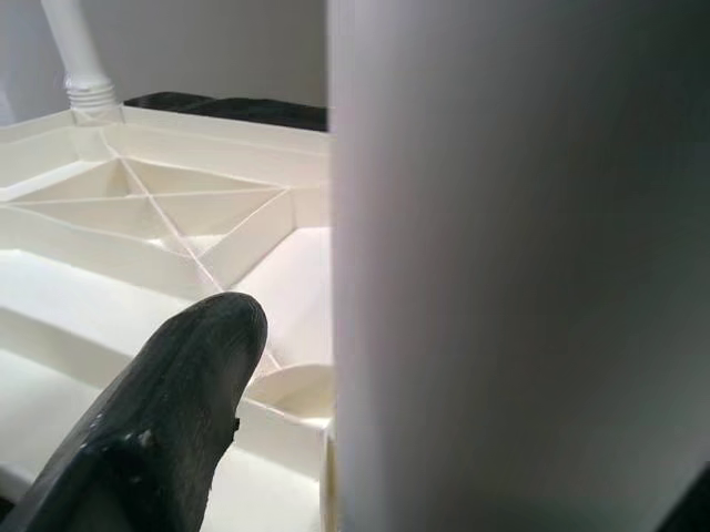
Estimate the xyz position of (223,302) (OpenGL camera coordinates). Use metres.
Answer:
(-0.026, -0.008, -0.090)

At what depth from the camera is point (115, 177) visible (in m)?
0.34

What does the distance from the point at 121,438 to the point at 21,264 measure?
12.26 inches

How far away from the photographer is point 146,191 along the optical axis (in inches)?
13.41

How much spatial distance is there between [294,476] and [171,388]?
116mm

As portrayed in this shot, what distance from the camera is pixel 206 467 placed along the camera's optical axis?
6.7 cm

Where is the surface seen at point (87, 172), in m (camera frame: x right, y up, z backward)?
(-0.190, 0.063, -0.320)

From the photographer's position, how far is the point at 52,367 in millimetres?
227

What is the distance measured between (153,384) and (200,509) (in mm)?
20

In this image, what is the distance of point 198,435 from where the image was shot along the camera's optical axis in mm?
66

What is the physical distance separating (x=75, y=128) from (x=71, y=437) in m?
0.43

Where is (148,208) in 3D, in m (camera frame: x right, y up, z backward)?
(-0.137, 0.035, -0.299)

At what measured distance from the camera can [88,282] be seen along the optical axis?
0.28 meters

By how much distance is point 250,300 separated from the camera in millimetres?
99

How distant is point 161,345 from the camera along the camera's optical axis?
0.07 m

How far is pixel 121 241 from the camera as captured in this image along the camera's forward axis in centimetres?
26.4
